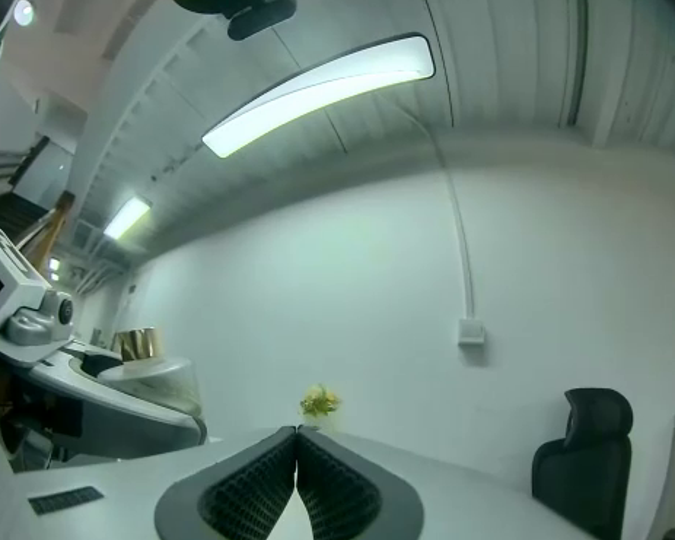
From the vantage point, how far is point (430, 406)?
653 mm

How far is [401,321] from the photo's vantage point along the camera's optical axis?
0.846 m

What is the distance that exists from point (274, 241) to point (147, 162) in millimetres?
1547

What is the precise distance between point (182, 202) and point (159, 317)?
1.259 metres

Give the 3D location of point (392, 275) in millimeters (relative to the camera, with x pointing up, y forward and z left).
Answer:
(-19, 959, -239)

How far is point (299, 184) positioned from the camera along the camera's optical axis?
157.9cm

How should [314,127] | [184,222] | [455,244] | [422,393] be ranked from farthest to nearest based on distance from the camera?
1. [184,222]
2. [314,127]
3. [455,244]
4. [422,393]

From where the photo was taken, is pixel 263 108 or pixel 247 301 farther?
pixel 247 301

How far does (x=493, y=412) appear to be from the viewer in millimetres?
571

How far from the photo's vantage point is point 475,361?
2.217 feet

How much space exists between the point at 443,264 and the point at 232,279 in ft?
4.081

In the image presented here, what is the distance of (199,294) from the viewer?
147.9 cm

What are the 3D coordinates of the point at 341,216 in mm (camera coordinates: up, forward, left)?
(298, 1246, -27)

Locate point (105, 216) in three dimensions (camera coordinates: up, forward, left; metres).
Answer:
(0.898, 2.048, 3.086)

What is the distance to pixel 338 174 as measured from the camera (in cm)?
144.8

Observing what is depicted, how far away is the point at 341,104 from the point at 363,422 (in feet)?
5.497

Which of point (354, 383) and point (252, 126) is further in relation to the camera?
point (252, 126)

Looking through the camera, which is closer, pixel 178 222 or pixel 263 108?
pixel 263 108

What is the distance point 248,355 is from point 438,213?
1.178 meters

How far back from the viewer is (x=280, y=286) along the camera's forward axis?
1.174 metres

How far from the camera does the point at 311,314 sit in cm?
101.5

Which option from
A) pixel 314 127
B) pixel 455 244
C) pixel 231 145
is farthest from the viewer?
pixel 314 127

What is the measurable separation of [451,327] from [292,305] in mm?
724
